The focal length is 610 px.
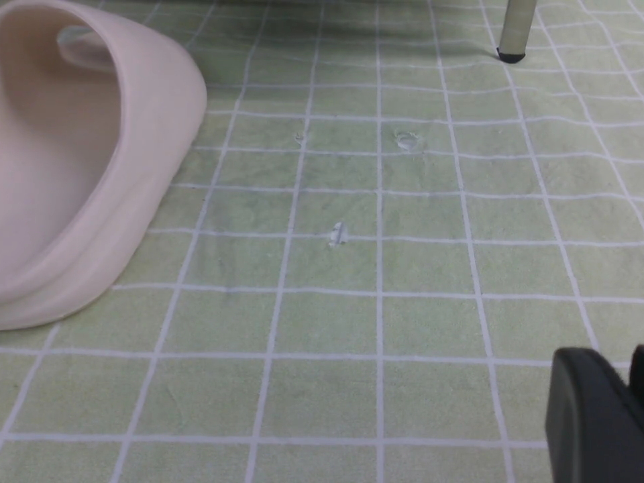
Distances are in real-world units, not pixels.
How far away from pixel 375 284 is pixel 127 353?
0.386 feet

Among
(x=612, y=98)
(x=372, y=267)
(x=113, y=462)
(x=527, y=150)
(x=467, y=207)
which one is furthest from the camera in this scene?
(x=612, y=98)

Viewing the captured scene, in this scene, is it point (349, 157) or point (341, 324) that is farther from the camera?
point (349, 157)

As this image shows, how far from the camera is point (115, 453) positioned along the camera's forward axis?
24.3 centimetres

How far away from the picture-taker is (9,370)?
27.8 centimetres

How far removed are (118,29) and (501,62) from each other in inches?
10.79

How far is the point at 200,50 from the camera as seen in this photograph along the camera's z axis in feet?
1.65

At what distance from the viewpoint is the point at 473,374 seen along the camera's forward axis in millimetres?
254

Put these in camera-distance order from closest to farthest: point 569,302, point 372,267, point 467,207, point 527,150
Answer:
point 569,302 → point 372,267 → point 467,207 → point 527,150

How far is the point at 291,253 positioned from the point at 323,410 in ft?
0.32

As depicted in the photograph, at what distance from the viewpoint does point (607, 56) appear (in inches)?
17.84

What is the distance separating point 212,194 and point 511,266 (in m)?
0.17

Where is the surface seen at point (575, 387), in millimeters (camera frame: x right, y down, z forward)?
(37, 21, 87)

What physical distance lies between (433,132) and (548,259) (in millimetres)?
128

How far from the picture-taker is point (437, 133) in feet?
1.28

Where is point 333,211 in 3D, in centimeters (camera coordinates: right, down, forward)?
(0.7, -1.7, 34.1)

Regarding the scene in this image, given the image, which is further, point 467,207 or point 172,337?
point 467,207

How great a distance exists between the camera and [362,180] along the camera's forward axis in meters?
0.36

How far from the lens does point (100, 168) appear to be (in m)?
0.36

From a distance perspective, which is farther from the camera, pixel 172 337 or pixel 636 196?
pixel 636 196

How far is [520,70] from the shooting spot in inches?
17.45

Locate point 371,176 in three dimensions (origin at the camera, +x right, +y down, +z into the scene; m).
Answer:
(0.030, -0.039, 0.362)

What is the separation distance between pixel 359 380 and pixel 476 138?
0.20 m
